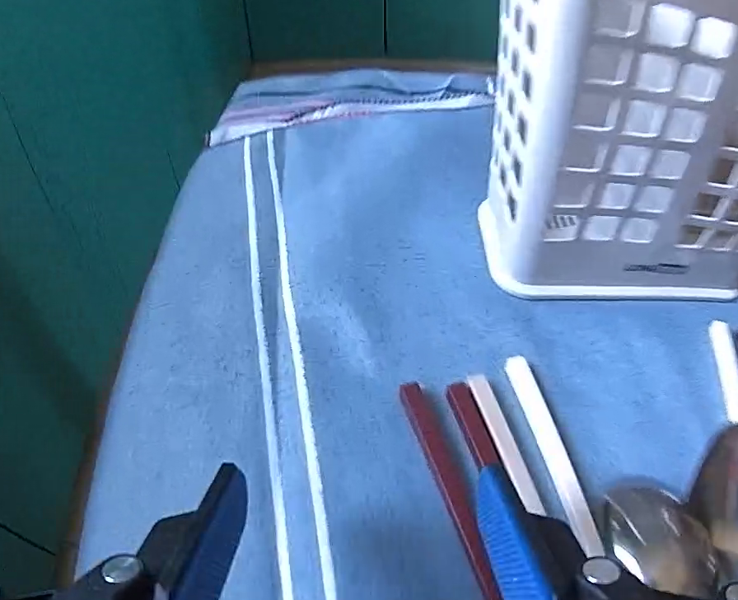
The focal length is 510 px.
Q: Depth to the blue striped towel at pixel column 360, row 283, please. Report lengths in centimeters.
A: The camera sees the blue striped towel at pixel column 360, row 283 at a depth of 23 centimeters.
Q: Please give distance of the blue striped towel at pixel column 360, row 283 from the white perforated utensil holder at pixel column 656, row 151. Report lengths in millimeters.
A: The straight-line distance between the blue striped towel at pixel column 360, row 283 and the white perforated utensil holder at pixel column 656, row 151 is 139 millimeters.
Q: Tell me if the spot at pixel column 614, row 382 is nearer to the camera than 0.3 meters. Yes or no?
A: yes
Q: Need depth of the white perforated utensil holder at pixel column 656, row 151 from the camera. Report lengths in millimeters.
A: In camera coordinates, the white perforated utensil holder at pixel column 656, row 151 has a depth of 166 millimeters.
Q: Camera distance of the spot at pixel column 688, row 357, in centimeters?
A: Seen from the camera, the spot at pixel column 688, row 357 lies at a depth of 20 centimeters.
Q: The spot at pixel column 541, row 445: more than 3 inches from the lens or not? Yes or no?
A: yes
